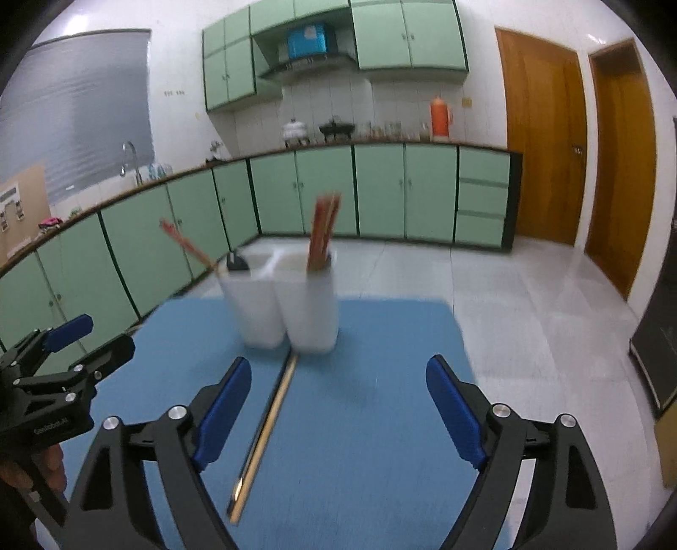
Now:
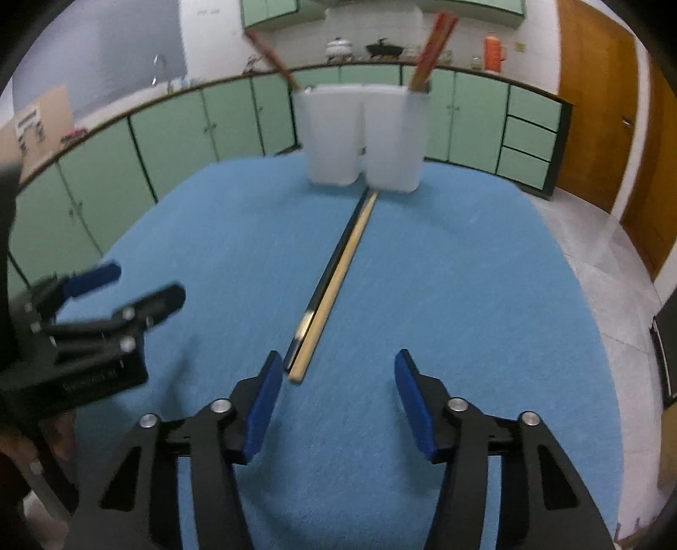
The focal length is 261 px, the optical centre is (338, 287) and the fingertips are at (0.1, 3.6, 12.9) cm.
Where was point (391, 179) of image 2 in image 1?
[309, 342]
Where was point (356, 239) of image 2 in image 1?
[272, 417]
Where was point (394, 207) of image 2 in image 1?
[310, 374]
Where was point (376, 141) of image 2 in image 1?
[291, 315]
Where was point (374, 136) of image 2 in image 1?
[288, 312]
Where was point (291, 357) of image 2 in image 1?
[230, 509]
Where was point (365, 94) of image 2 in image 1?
[275, 282]
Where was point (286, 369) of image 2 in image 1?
[228, 516]
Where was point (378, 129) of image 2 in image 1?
[290, 306]
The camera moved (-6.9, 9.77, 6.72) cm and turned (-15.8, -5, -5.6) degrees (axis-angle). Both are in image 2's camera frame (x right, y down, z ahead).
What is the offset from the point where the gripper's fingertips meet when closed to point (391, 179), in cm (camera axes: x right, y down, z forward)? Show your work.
Same point in image 1: (309, 342)
Lens distortion: too large to triangulate
Estimated depth ≈ 26.7 cm
Right of the camera ≈ 5.8 cm
Down from the camera ≈ -12.0 cm
From the fingertips = (right, down, depth) - fingertips = (5.8, -12.0, 26.7) - (0.1, 3.6, 12.9) = (5.7, -15.6, 13.8) cm
Is that point where the fingertips would close? no
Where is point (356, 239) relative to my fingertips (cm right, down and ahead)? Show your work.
Same point in image 1: (272, 417)
Lens distortion: too large to triangulate
Estimated depth ≈ 20.8 cm
Right of the camera = (x - centre x) · depth / focal length = (356 - 338) · 20.8 / 261 = 1.4 cm
Down from the camera = (y - centre y) · depth / focal length = (239 - 287) · 20.8 / 261 = -3.8 cm
From the fingertips = (right, down, depth) - fingertips = (1.4, -3.8, 20.8) - (0.1, 3.6, 12.9) = (1.3, -7.4, 7.9) cm
Is that point where the fingertips would close? no
